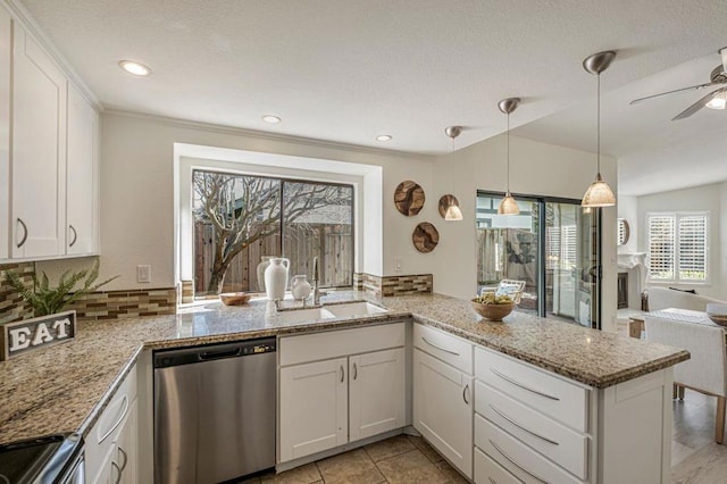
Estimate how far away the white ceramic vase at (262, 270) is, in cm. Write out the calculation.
Edge pixels: (269, 255), (259, 291)
Actual size ~ 35.1 cm
Size in pixels = sqrt((269 - 259)**2 + (291 - 255)**2) = 37 px
Focal length ~ 310 px
Distance from the camera = focal length * actual size / size in pixels = 310 * 35.1 / 37 = 294.1 cm
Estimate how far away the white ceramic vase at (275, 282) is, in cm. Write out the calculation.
Edge pixels: (277, 257), (274, 301)
Actual size ~ 38.1 cm
Size in pixels = sqrt((277 - 274)**2 + (301 - 257)**2) = 44 px
Distance from the camera = focal length * actual size / size in pixels = 310 * 38.1 / 44 = 268.4 cm
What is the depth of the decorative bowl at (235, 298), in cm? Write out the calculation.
Edge pixels: (220, 299), (250, 297)
Actual size ~ 25.5 cm
Size in pixels = sqrt((250 - 220)**2 + (299 - 297)**2) = 30 px
Distance from the camera = focal length * actual size / size in pixels = 310 * 25.5 / 30 = 263.5 cm
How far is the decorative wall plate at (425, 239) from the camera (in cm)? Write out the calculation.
Edge pixels: (425, 221), (425, 253)
Actual size ~ 32.4 cm
Size in pixels = 253 - 221 = 32 px
Distance from the camera = focal length * actual size / size in pixels = 310 * 32.4 / 32 = 313.9 cm
